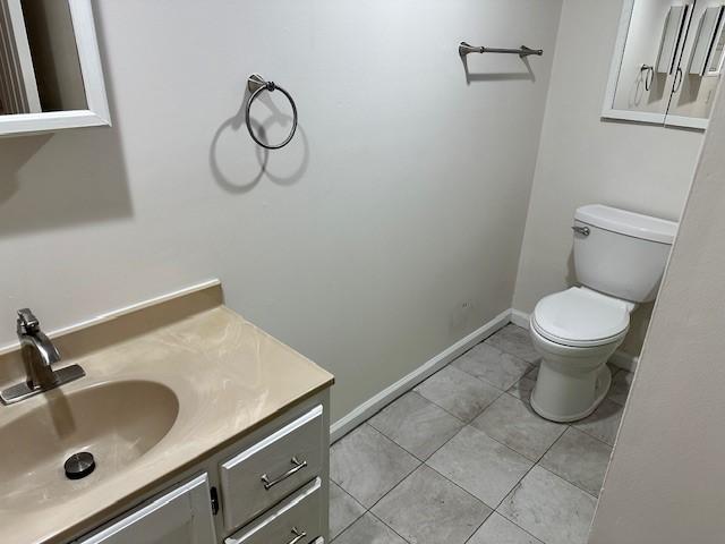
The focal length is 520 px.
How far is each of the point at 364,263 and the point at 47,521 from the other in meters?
1.28

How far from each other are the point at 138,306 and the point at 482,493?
1.37 metres

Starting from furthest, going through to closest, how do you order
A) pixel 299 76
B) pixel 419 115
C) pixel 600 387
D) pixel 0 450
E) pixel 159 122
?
pixel 600 387 → pixel 419 115 → pixel 299 76 → pixel 159 122 → pixel 0 450

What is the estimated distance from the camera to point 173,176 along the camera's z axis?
1277 millimetres

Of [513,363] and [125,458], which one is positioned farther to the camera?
[513,363]

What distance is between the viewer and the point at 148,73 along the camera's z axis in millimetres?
1160

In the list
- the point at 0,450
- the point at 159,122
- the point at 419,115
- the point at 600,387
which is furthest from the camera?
the point at 600,387

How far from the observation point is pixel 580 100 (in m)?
2.40

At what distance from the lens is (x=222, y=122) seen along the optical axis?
52.0 inches

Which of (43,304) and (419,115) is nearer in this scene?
(43,304)

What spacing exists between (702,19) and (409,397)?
195 centimetres

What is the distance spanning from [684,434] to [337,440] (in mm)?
1553

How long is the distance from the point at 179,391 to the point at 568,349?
152 centimetres

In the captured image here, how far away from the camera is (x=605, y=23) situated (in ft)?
7.34

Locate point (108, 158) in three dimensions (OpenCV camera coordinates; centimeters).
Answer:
(-57, -25, 116)

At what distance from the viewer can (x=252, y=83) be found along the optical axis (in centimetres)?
134

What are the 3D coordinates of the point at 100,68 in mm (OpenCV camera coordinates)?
(-509, -395, 1007)

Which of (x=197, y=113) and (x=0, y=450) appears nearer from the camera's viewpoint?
(x=0, y=450)

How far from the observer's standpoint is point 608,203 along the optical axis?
8.00 ft

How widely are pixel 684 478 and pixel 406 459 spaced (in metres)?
1.37

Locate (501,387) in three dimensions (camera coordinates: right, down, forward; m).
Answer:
(0.66, 0.55, 2.48)

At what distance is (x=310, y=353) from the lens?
1848mm

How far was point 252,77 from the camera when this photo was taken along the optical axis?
4.39 ft
